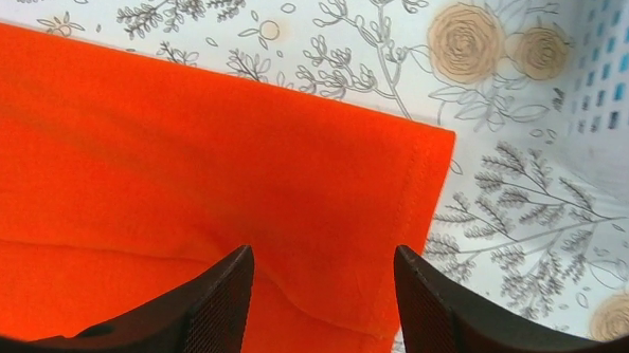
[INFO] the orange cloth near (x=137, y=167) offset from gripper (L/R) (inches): left by 3
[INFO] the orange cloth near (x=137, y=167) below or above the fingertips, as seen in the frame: above
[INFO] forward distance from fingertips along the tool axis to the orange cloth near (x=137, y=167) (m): 0.06
